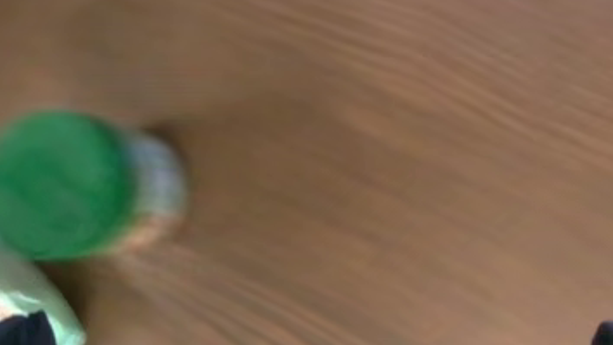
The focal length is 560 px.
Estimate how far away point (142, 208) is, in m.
0.265
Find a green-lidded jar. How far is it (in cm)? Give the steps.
Location: (82, 179)
Edges: (83, 115), (83, 255)
Apparent size = 255 - 115 = 140 px
Physical size ~ 6.1 cm
Distance from the camera = focal length * physical size / apparent size = 560 * 6.1 / 140 = 24.4 cm
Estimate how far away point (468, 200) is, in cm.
29.1
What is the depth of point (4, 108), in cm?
34.9
